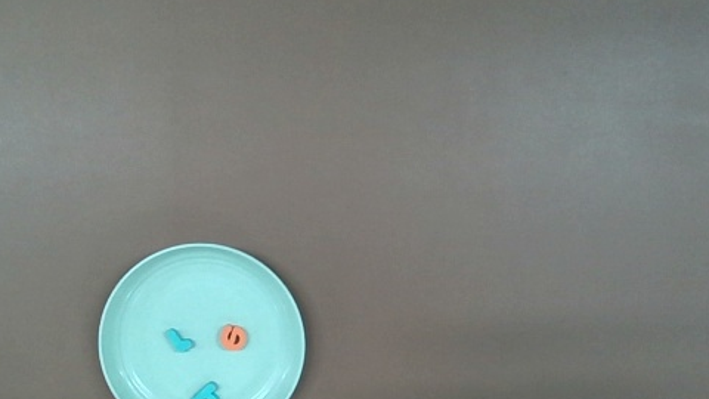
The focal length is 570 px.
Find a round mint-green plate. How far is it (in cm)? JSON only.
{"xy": [167, 312], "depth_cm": 56.4}
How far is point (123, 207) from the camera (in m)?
0.557
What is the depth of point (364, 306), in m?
0.570
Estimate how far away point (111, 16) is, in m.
0.533
